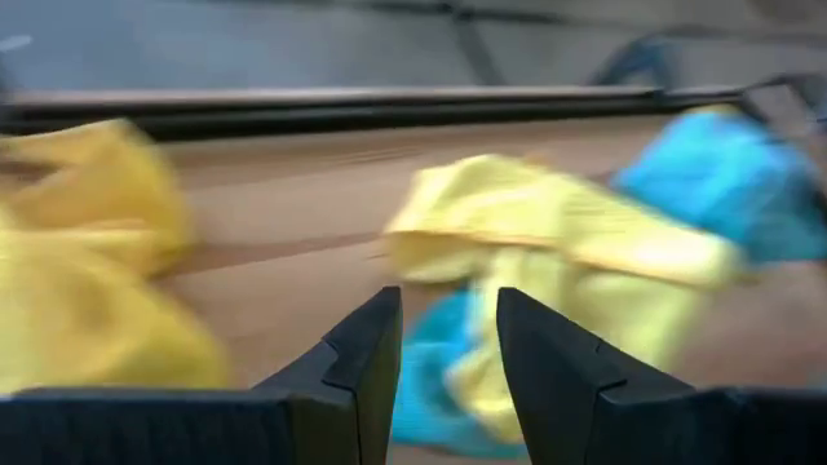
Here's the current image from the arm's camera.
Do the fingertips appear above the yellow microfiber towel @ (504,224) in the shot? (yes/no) No.
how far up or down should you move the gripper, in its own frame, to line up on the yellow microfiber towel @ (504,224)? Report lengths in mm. 31 mm down.
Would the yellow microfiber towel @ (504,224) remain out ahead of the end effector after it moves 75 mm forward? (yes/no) Yes.
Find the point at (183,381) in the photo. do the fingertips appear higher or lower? Higher.
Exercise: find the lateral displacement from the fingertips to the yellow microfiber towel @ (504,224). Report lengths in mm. 47 mm right.
